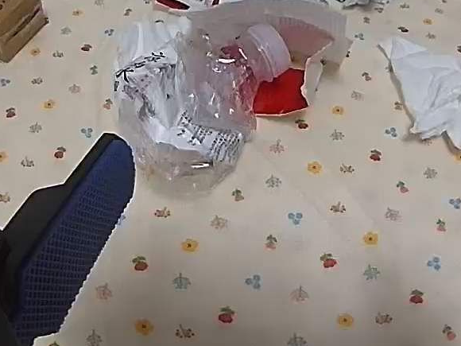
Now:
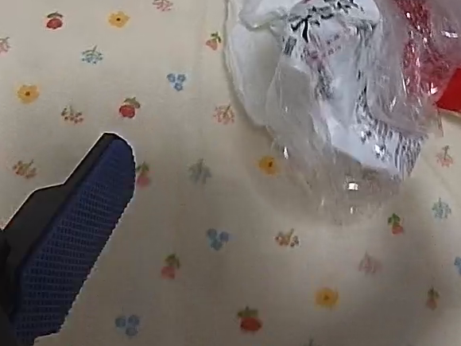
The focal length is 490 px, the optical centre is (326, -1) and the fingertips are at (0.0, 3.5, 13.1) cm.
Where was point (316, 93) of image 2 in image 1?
[143, 112]
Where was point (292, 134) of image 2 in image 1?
[141, 141]
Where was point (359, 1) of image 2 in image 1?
[166, 53]
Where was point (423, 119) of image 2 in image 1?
[236, 120]
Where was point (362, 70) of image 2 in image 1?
[171, 93]
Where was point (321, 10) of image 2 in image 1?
[137, 63]
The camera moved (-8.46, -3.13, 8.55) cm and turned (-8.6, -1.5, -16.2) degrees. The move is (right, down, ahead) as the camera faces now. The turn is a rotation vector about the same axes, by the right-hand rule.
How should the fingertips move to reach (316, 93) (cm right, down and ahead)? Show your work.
Match in image 1: (143, 112)
Lens distortion: too large to triangulate
Estimated depth ≈ 13.6 cm
Right of the camera = (x - centre x) × depth / focal length = (316 - 326) × 13.6 / 490 = -0.3 cm
Down from the camera = (y - centre y) × depth / focal length = (93 - (-1)) × 13.6 / 490 = 2.6 cm
From the fingertips = (right, down, depth) - fingertips = (-0.3, 2.6, 13.6) - (0.0, 3.5, 13.1) = (-0.3, -0.9, 0.5) cm
Between the fingers? maybe
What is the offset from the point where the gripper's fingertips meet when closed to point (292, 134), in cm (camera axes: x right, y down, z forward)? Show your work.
Match in image 1: (141, 141)
Lens distortion: too large to triangulate
Estimated depth ≈ 14.1 cm
Right of the camera = (x - centre x) × depth / focal length = (292 - 326) × 14.1 / 490 = -1.0 cm
Down from the camera = (y - centre y) × depth / focal length = (134 - (-1)) × 14.1 / 490 = 3.9 cm
From the fingertips = (right, down, depth) - fingertips = (-1.0, 3.9, 14.1) - (0.0, 3.5, 13.1) = (-1.0, 0.4, 1.0) cm
Between the fingers? maybe
